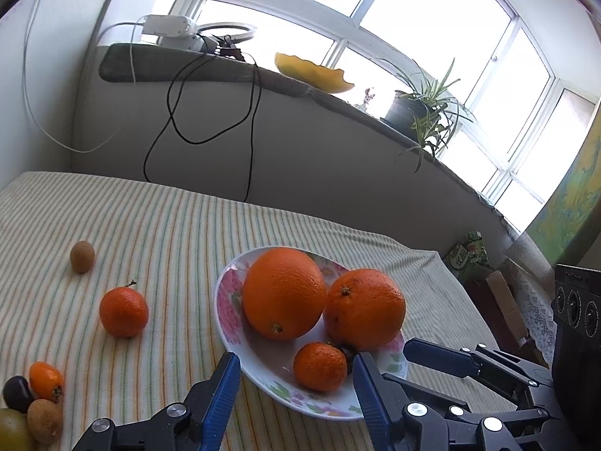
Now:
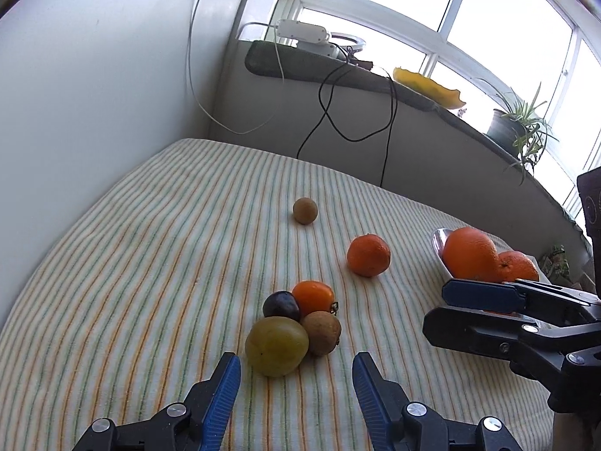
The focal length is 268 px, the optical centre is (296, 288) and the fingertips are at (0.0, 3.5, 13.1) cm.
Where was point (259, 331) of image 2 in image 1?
out of view
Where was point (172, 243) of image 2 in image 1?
out of view
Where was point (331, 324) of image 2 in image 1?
[40, 418]
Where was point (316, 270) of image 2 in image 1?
[67, 338]
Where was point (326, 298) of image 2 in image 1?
[48, 382]
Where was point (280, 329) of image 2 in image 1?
out of view
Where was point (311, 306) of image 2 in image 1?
[38, 391]
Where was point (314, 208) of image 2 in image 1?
[86, 253]
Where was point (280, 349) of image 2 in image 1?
[5, 440]
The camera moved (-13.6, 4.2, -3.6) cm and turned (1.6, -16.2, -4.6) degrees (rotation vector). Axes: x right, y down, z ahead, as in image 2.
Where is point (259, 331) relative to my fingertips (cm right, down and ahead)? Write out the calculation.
Match in image 1: out of view, so can't triangulate
Depth by eye ≈ 13.2 cm
Right of the camera = (x - centre x) × depth / focal length = (259 - 296) × 13.2 / 268 = -1.8 cm
Down from the camera = (y - centre y) × depth / focal length = (331 - 288) × 13.2 / 268 = 2.1 cm
Offset = (right, down, depth) - fingertips = (-1.8, 2.1, 13.2) - (0.0, 3.5, 13.1) = (-1.8, -1.4, 0.1) cm
Between the fingers? maybe
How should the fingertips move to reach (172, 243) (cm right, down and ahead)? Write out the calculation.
Match in image 1: out of view, so can't triangulate
Depth by eye ≈ 18.3 cm
Right of the camera ≈ -9.3 cm
Down from the camera ≈ -3.4 cm
Offset = (right, down, depth) - fingertips = (-9.3, -3.4, 18.3) - (0.0, 3.5, 13.1) = (-9.3, -6.9, 5.2) cm
Between the fingers? no
